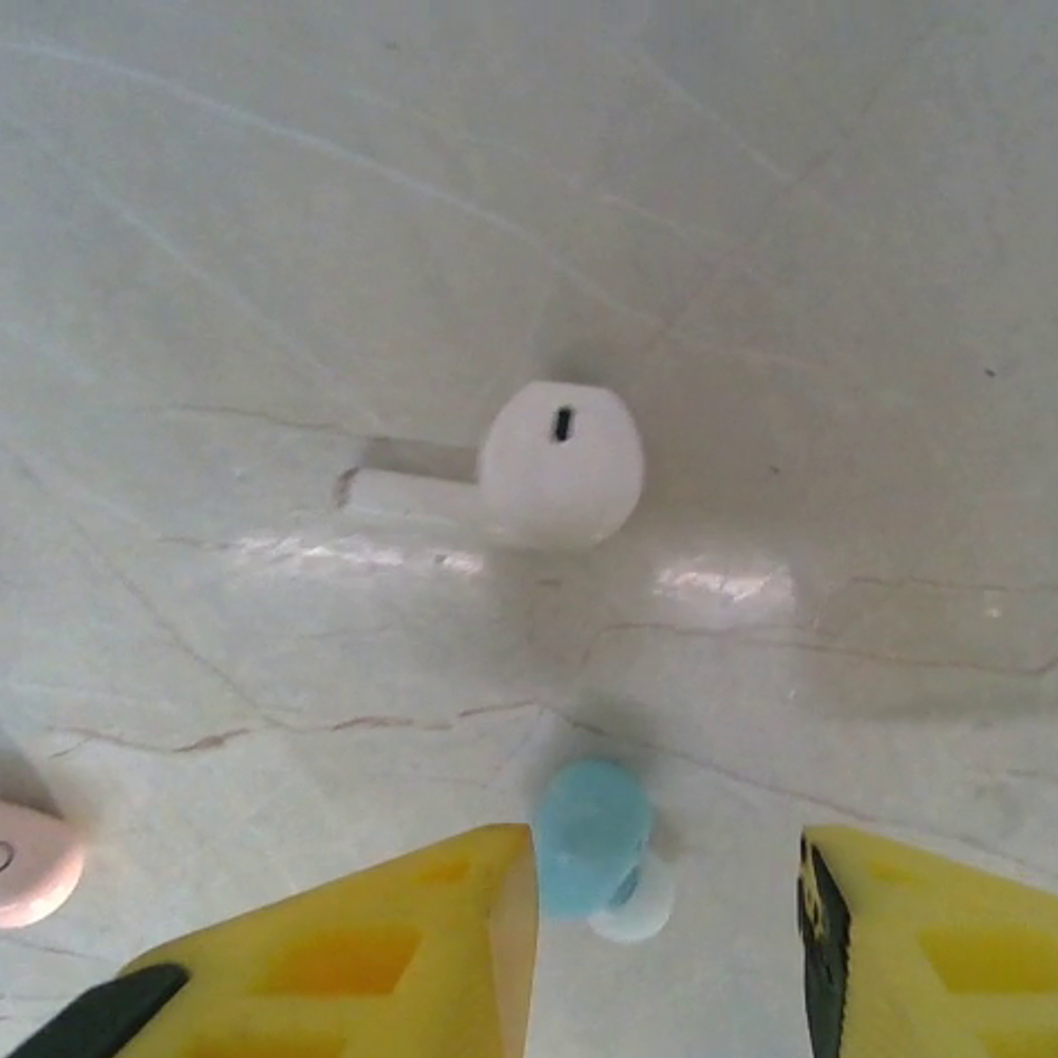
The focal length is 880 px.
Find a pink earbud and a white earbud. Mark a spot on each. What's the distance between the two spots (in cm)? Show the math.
Pink earbud: pixel (14, 860), depth ≈ 11.9 cm
White earbud: pixel (560, 459), depth ≈ 8.4 cm
Gap across the image ≈ 9.3 cm
Depth gap = 11.9 − 8.4 = 3.5 cm
Straight-line distance = √(gap across the image² + depth gap²) = √(9.3² + 3.5²) = 9.9 cm
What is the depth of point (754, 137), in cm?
7.7
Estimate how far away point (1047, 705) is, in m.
0.102
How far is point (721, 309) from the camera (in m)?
0.084
